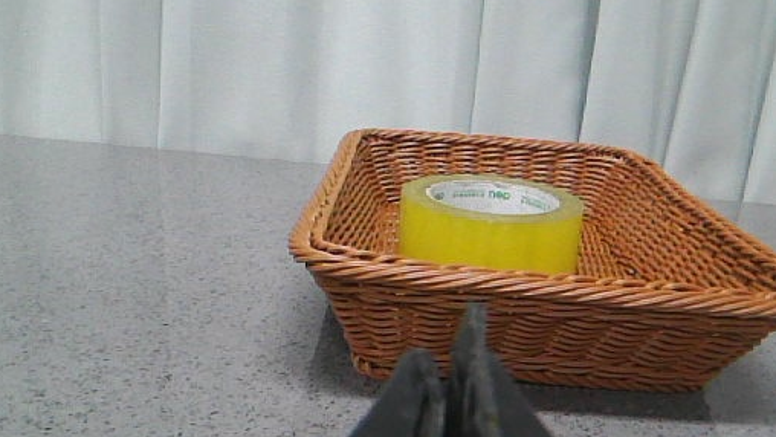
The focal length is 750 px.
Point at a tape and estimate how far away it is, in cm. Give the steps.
Location: (494, 222)
Endpoints: (401, 212), (579, 229)
Size in the image = √((579 - 401)² + (229 - 212)²) = 179 px
Physical size ≈ 10.3 cm
Depth = focal length · physical size / size in the image = 750 · 10.3 / 179 = 43.2 cm
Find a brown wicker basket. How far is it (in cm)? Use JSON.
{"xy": [674, 292], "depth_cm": 31.5}
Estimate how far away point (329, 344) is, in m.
0.384
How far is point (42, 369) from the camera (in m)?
0.335
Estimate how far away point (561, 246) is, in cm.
42.3
